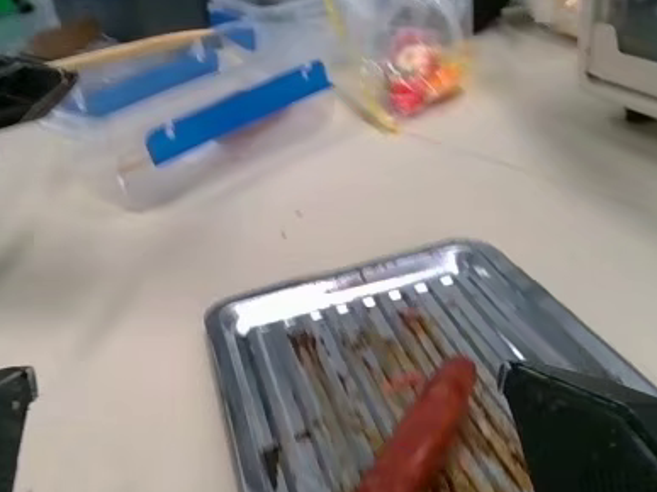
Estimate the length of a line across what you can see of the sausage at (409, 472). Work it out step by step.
Real size ≈ 1.9 cm
Opposite edges: (379, 453), (428, 485)
Size in the image = √((428 − 379)² + (485 − 453)²) = 59 px
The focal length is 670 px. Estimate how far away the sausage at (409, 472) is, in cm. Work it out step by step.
Depth = focal length × real size ÷ size in the image = 670 × 1.9 ÷ 59 = 21.6 cm
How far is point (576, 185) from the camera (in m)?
0.370
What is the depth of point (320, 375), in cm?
28.1
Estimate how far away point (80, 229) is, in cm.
46.2
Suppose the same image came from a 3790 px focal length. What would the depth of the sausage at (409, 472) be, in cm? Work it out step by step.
Depth = focal length × real size ÷ size in the image = 3790 × 1.9 ÷ 59 = 122.1 cm
